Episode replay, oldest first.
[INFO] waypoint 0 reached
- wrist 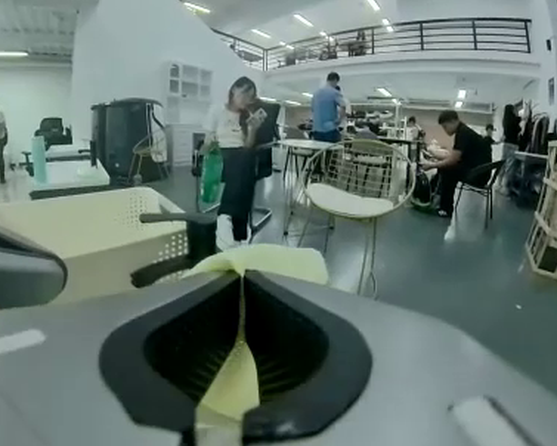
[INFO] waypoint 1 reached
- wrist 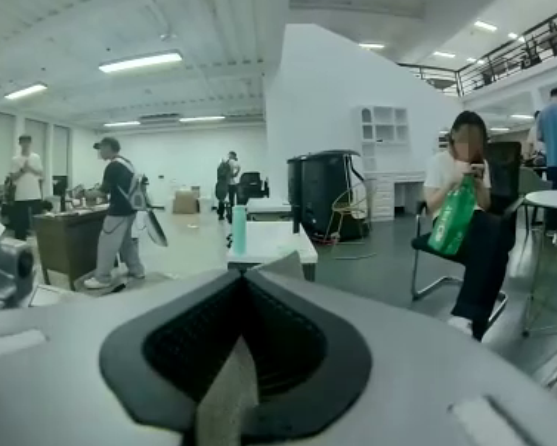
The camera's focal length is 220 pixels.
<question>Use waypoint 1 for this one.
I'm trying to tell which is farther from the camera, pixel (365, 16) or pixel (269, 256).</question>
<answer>pixel (365, 16)</answer>
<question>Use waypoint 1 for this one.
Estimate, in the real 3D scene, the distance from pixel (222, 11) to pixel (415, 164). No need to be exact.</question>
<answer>13 feet</answer>
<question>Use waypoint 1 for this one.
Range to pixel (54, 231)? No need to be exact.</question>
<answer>5 feet</answer>
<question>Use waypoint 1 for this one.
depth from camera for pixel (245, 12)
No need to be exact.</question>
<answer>5 feet</answer>
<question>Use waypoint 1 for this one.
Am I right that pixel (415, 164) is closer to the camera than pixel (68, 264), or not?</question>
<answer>no</answer>
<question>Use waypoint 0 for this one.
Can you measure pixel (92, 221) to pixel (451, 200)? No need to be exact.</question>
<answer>9 feet</answer>
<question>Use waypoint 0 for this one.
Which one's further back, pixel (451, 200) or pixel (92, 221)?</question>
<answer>pixel (451, 200)</answer>
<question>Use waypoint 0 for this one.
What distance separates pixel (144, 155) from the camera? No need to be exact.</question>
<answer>7 feet</answer>
